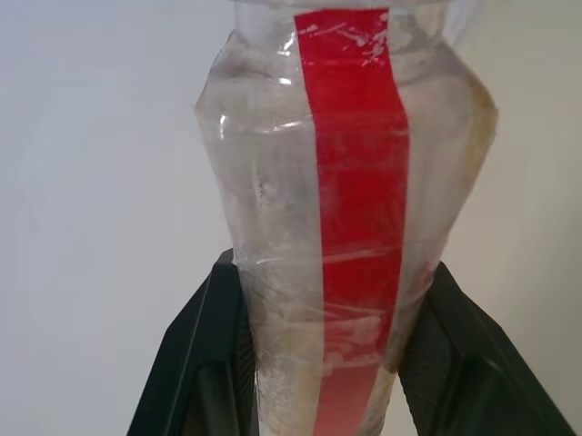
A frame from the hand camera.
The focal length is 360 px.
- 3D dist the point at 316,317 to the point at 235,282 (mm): 17
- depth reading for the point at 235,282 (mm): 69
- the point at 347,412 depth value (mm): 78
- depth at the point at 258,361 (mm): 74
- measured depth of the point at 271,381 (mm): 75
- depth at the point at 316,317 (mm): 64
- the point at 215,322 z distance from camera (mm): 63
